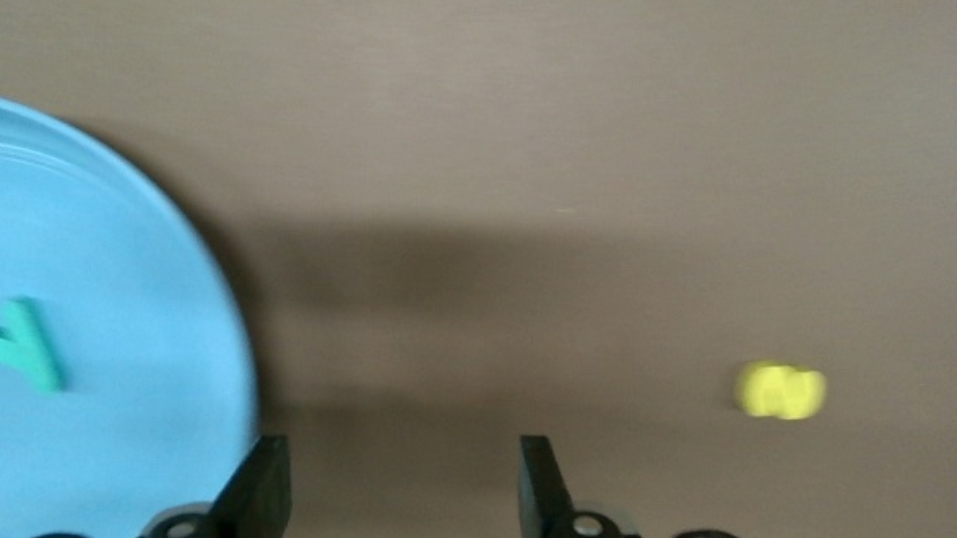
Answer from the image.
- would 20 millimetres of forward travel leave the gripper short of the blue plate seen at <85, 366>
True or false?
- true
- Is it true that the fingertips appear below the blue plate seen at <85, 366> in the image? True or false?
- true
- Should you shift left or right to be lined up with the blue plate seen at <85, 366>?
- left
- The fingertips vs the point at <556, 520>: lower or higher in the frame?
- higher
